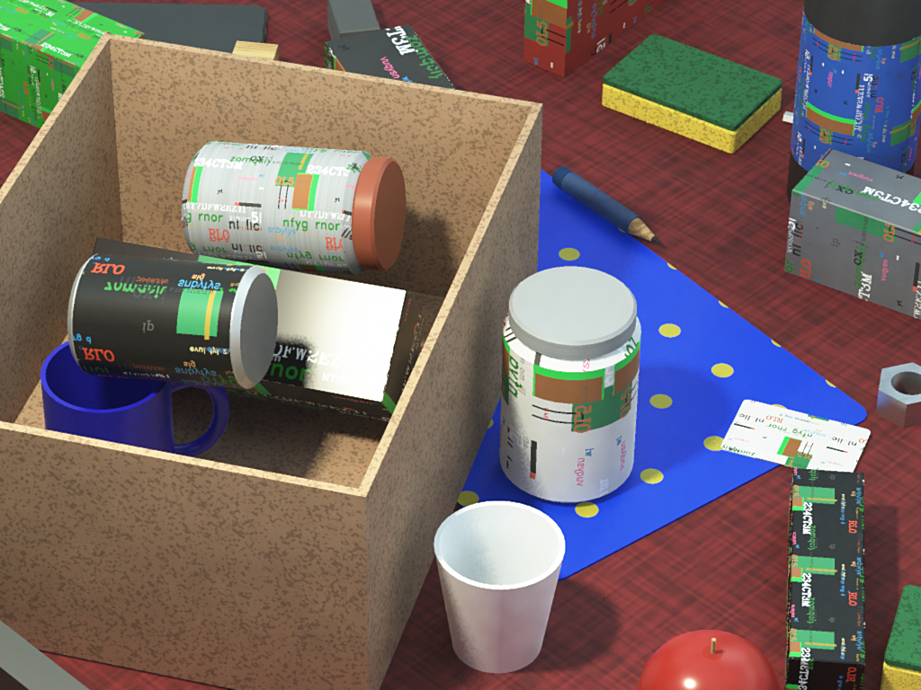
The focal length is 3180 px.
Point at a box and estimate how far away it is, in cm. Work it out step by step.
Position in the image: (826, 581)
Edges: (787, 579), (863, 579)
Apparent size = 863 - 787 = 76 px
Physical size: about 4.6 cm
Depth = focal length * physical size / apparent size = 3180 * 4.6 / 76 = 192.5 cm
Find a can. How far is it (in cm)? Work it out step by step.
Position in the image: (173, 321)
Edges: (68, 311), (276, 329)
Apparent size = sqrt((276 - 68)^2 + (329 - 311)^2) = 209 px
Physical size: about 12.6 cm
Depth = focal length * physical size / apparent size = 3180 * 12.6 / 209 = 191.7 cm
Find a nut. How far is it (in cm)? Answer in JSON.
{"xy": [900, 394], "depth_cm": 206.1}
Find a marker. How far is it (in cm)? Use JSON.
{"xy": [602, 203], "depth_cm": 223.2}
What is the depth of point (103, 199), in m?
2.15
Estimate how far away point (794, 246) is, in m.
2.18
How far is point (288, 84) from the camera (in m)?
2.09
